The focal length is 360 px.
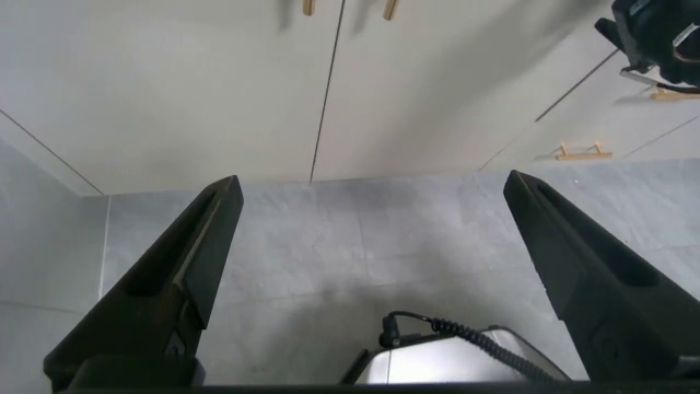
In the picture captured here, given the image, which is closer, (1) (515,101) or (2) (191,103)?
(2) (191,103)

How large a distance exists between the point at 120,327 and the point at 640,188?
1.410m

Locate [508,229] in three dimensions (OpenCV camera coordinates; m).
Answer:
(0.420, 0.075, 0.931)

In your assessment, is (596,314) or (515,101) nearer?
(596,314)

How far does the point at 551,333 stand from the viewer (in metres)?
0.843

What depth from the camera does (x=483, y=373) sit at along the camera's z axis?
1.826 ft

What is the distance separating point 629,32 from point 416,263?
609 millimetres

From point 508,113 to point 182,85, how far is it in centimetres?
52.3

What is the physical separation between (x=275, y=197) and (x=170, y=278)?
75.4 cm

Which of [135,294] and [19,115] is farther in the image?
[19,115]

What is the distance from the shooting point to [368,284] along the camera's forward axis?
80.8 centimetres

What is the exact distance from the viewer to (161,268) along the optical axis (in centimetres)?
8.8

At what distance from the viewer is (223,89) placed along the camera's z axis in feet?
1.419

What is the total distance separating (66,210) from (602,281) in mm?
725

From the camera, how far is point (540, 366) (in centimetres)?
57.4

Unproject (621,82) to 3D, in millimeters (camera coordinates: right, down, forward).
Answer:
(464, -199, 595)

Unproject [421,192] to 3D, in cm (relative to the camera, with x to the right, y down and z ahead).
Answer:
(18.9, -2.2, 91.6)

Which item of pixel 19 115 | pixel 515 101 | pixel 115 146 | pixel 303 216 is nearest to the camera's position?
pixel 19 115

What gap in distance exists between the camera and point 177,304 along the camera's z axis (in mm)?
82

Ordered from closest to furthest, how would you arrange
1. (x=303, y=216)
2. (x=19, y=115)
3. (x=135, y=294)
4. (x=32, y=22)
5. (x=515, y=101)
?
1. (x=135, y=294)
2. (x=32, y=22)
3. (x=19, y=115)
4. (x=515, y=101)
5. (x=303, y=216)

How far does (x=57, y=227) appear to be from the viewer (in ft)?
1.840

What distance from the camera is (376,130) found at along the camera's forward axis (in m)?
0.600

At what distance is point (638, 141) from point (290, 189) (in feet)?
2.858
